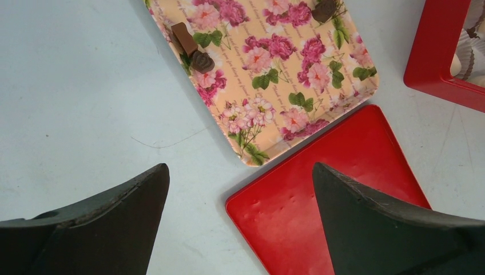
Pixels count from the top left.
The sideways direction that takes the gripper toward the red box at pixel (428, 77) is right.
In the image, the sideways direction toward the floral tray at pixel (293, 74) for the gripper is right.
